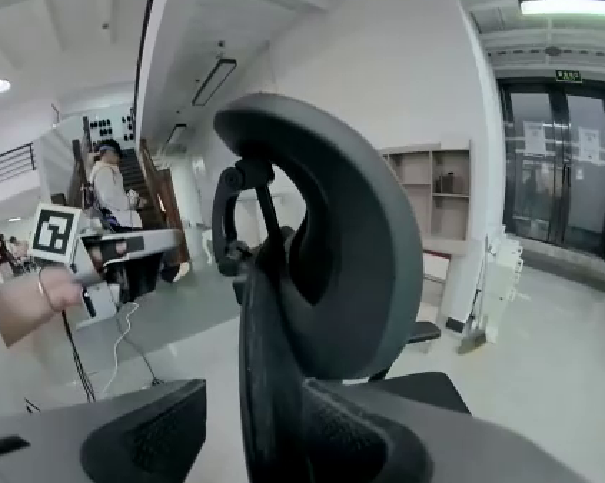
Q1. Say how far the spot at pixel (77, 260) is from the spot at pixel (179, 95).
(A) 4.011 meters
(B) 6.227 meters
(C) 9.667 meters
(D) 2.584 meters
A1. (A)

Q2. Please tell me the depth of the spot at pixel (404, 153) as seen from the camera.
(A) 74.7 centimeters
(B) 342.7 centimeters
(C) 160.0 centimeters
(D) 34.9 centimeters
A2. (C)

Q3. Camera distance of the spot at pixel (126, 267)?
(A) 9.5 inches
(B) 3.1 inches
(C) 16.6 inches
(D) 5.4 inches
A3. (A)

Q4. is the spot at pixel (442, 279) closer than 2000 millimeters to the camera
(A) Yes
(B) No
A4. (A)

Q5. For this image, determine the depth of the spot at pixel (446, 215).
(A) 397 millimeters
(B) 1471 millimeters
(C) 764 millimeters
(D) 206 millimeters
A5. (B)

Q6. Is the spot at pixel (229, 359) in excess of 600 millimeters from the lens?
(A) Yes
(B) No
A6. (A)

